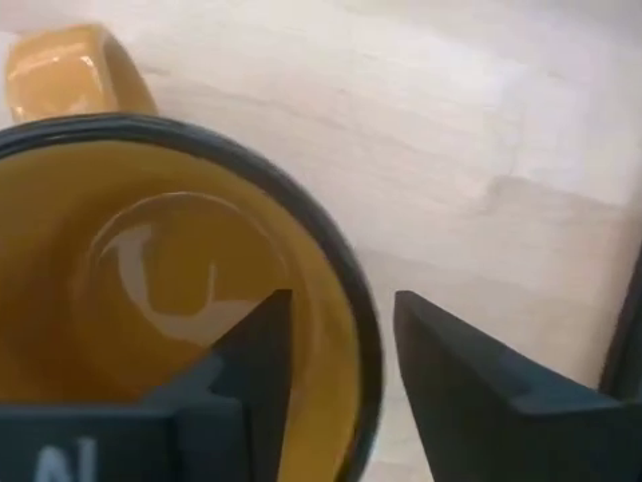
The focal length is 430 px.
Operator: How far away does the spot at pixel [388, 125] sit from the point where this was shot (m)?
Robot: The spot at pixel [388, 125] sits about 0.19 meters away.
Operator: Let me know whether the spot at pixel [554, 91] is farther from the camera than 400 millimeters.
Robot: No.
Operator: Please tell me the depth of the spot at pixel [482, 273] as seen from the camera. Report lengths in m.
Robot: 0.20 meters from the camera.
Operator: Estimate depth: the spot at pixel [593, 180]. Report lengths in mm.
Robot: About 201 millimeters.
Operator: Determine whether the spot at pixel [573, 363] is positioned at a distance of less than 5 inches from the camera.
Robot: No.
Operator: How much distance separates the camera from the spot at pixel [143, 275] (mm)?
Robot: The spot at pixel [143, 275] sits about 167 millimeters away.
